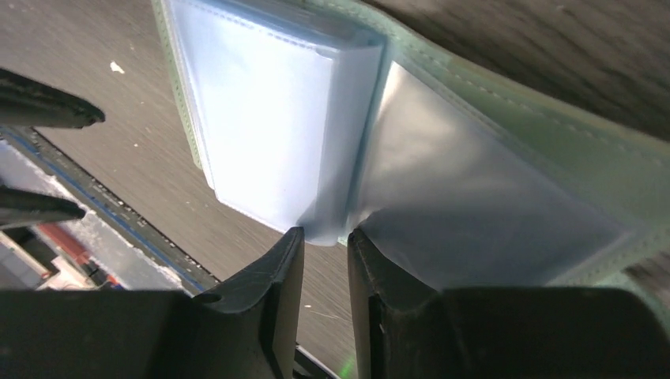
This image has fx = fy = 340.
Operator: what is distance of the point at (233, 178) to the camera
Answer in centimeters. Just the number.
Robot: 14.8
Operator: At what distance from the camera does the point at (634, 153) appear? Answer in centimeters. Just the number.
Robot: 7.2
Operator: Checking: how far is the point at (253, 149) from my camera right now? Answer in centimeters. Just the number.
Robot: 12.7
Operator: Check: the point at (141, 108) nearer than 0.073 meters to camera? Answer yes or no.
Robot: no
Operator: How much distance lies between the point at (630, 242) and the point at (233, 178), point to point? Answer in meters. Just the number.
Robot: 0.134
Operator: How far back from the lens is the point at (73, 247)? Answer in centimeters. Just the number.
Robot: 70.6
